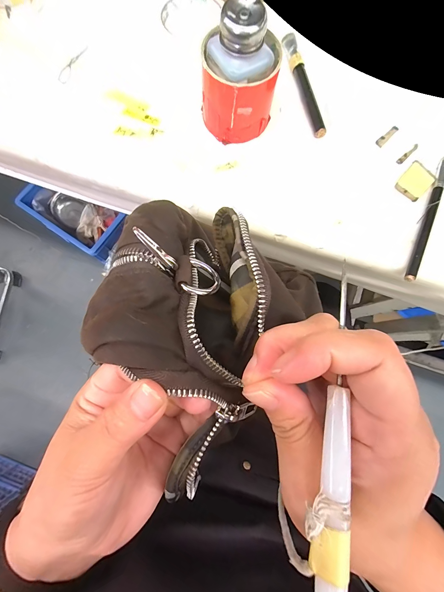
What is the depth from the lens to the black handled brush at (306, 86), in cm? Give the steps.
Opposite edges: (286, 34), (320, 138)
Actual size across the line of sight: about 13.2 cm
Apparent size = sqrt((320 - 286)^2 + (138 - 34)^2) = 109 px
Focal length: about 260 px
Depth = focal length * actual size / apparent size = 260 * 13.2 / 109 = 31.5 cm
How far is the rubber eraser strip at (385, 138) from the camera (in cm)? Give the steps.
Opposite edges: (376, 146), (397, 126)
Actual size across the line of sight: about 3.2 cm
Apparent size = sqrt((397 - 376)^2 + (146 - 126)^2) = 29 px
Depth = focal length * actual size / apparent size = 260 * 3.2 / 29 = 28.7 cm
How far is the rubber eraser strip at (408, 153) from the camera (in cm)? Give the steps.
Opposite edges: (397, 164), (417, 144)
Actual size across the line of sight: about 3.3 cm
Apparent size = sqrt((417 - 397)^2 + (164 - 144)^2) = 28 px
Depth = focal length * actual size / apparent size = 260 * 3.3 / 28 = 30.6 cm
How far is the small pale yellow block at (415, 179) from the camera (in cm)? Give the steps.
Opposite edges: (427, 169), (402, 195)
Actual size across the line of sight: about 4.0 cm
Apparent size = sqrt((427 - 402)^2 + (195 - 169)^2) = 36 px
Depth = focal length * actual size / apparent size = 260 * 4.0 / 36 = 28.9 cm
